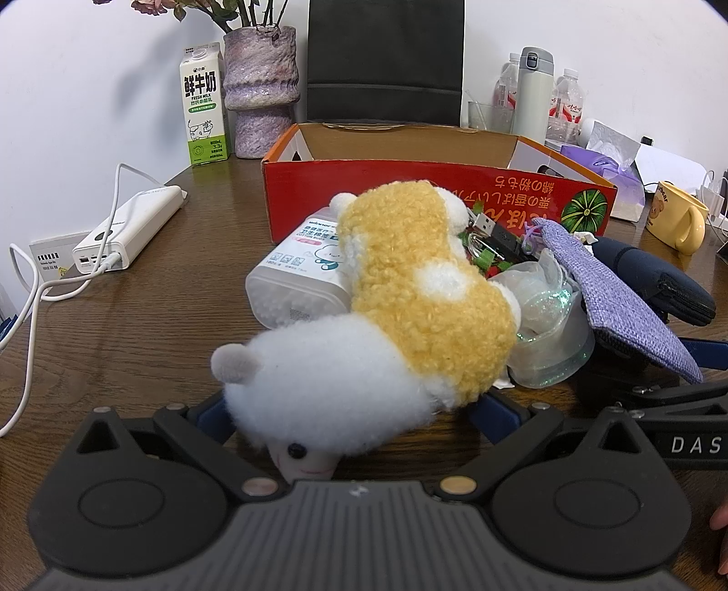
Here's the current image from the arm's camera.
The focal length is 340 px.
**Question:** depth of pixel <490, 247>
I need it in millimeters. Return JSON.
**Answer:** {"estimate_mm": 202}

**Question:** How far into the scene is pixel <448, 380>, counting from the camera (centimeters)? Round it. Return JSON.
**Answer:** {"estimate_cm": 11}

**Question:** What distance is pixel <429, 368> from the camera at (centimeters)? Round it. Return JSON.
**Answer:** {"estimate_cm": 11}

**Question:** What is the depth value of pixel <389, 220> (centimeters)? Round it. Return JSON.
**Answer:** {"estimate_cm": 13}

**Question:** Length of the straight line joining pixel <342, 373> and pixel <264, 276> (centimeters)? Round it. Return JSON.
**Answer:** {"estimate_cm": 7}

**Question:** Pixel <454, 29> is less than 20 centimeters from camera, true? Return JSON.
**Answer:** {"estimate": false}

